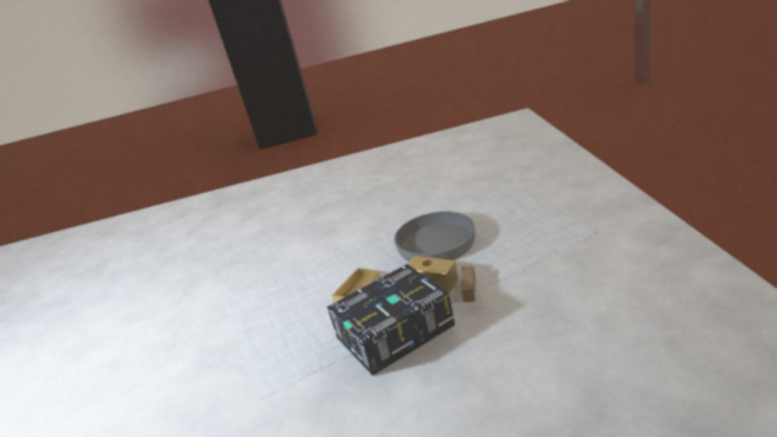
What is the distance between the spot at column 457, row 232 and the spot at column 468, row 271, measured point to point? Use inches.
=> 5
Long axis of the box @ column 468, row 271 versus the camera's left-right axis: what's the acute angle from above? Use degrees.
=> 82
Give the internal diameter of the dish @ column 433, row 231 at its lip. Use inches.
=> 5
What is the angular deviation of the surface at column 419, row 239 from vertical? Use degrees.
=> 90
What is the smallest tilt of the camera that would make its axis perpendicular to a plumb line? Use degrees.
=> 28
